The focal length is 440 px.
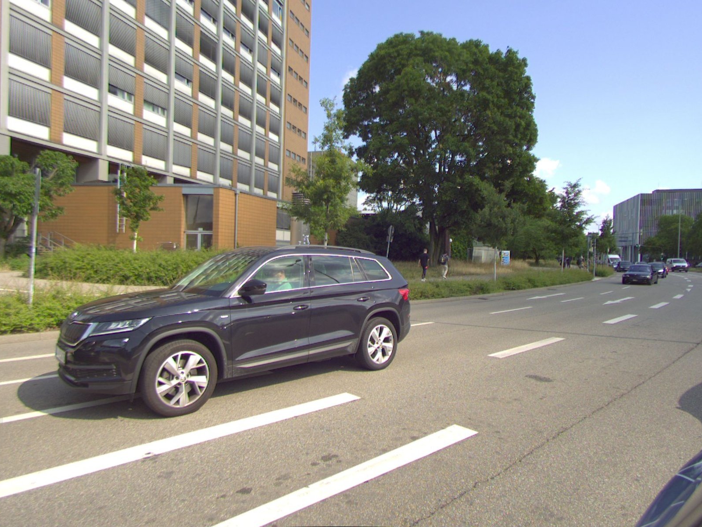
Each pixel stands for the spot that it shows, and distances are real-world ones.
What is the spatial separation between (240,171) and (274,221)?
66.5 feet

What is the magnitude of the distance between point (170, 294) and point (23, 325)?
5404 millimetres

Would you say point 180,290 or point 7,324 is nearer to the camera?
point 180,290

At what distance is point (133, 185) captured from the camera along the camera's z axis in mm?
19604

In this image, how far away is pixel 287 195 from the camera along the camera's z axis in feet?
43.6

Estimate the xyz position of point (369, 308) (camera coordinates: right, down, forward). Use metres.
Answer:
(0.24, 0.57, 5.80)

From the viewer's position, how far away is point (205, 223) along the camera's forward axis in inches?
1105

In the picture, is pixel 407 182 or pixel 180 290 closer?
pixel 180 290

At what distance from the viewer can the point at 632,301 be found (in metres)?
17.1

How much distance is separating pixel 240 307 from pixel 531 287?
70.2ft

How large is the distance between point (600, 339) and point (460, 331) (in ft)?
8.64

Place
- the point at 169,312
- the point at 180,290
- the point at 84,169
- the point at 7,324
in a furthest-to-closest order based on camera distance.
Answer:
1. the point at 84,169
2. the point at 7,324
3. the point at 180,290
4. the point at 169,312

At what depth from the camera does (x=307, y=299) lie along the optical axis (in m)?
5.22

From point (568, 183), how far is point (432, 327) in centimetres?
2562

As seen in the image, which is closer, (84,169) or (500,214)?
(500,214)

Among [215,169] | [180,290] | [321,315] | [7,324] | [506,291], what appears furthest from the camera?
[215,169]

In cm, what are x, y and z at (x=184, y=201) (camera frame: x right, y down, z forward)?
(-1003, -359, 2600)

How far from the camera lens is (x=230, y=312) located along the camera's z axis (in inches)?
179

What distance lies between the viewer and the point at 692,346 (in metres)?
8.05

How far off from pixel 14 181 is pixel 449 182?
2543cm

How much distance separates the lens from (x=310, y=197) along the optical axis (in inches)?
525

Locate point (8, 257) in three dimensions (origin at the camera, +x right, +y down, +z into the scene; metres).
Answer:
(-18.75, -0.31, 23.31)

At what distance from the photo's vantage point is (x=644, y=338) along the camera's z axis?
28.9 ft
